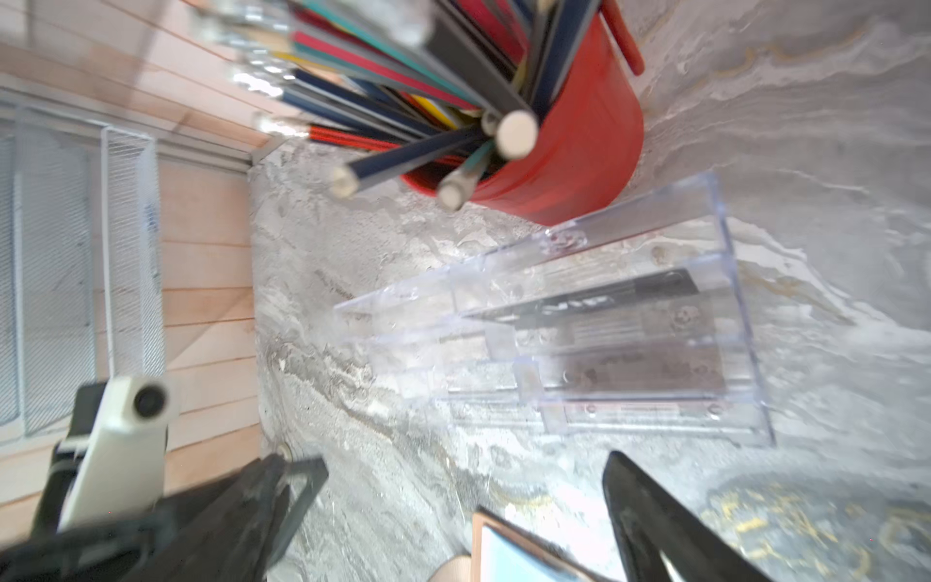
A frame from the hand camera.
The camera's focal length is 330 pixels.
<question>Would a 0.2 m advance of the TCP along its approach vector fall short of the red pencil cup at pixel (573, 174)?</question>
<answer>Nope.</answer>
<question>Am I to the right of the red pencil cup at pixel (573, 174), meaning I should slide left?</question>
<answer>Nope.</answer>
